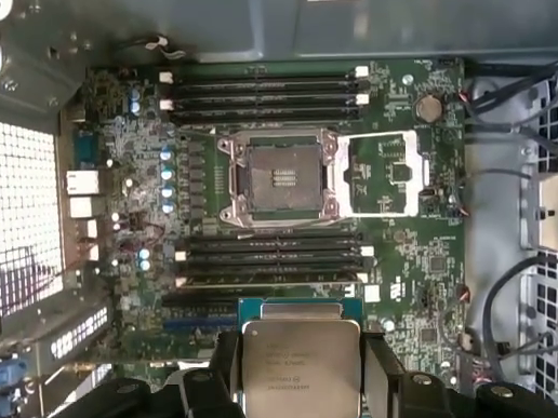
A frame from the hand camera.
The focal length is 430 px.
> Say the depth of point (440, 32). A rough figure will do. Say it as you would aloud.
twenty-nine centimetres
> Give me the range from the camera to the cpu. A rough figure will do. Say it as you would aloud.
fifteen centimetres
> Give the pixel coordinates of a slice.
not in view
